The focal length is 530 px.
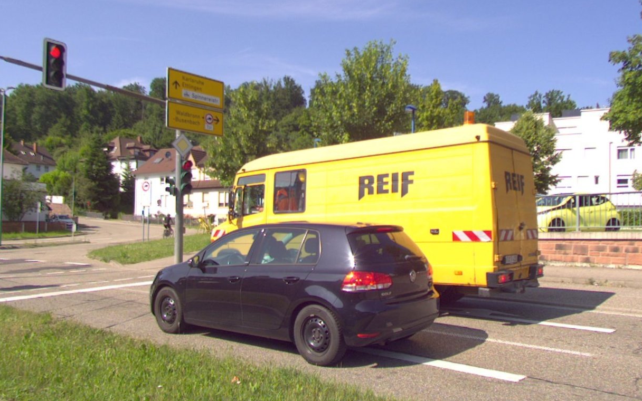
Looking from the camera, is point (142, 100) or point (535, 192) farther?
point (142, 100)

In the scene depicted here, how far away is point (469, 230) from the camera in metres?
7.20

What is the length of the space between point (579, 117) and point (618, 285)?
167 ft

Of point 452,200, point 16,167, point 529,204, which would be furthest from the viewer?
point 16,167

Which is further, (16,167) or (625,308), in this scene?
(16,167)

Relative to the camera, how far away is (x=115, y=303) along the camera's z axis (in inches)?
386

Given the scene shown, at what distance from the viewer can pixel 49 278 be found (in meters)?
15.0

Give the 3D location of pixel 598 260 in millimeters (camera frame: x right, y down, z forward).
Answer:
(7279, 1547, 13793)

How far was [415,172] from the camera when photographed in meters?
7.77

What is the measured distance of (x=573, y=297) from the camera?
378 inches

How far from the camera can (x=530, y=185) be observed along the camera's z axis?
8.29 meters

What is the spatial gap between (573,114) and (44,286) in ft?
192

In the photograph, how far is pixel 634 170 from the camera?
50641mm

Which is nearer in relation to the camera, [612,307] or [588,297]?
[612,307]

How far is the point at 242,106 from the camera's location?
30.8m

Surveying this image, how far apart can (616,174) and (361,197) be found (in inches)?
2028

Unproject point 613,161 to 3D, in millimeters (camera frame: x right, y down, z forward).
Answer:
(28577, -3658, 51604)

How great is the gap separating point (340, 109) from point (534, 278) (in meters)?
13.1

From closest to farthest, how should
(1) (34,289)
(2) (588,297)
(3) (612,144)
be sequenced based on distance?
(2) (588,297) < (1) (34,289) < (3) (612,144)

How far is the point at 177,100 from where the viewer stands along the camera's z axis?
17601 millimetres

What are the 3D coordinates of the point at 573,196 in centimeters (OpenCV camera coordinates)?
(694, -11, 1447)

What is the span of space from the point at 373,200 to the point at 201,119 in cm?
1143

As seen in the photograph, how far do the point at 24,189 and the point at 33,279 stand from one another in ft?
127
